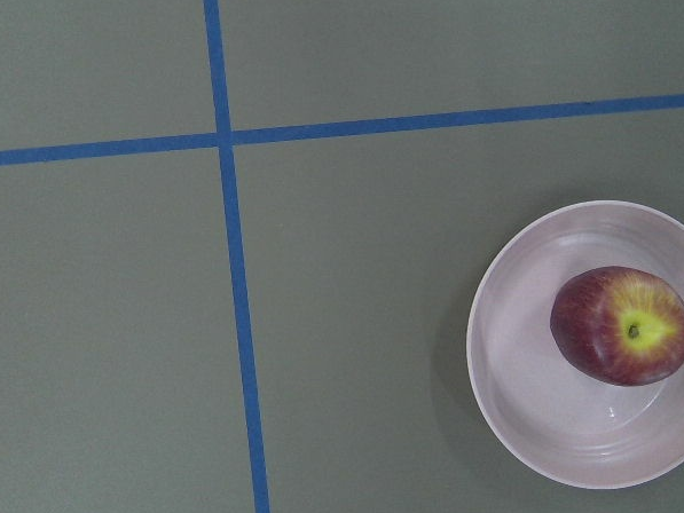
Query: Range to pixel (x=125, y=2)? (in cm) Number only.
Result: 37.1
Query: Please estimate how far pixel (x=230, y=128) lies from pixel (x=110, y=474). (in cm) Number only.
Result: 25.8
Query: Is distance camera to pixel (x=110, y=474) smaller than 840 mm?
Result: Yes.
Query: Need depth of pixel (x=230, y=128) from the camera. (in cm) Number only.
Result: 37.7
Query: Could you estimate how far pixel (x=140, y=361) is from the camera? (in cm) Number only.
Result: 37.4
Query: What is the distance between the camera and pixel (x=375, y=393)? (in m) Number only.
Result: 0.385
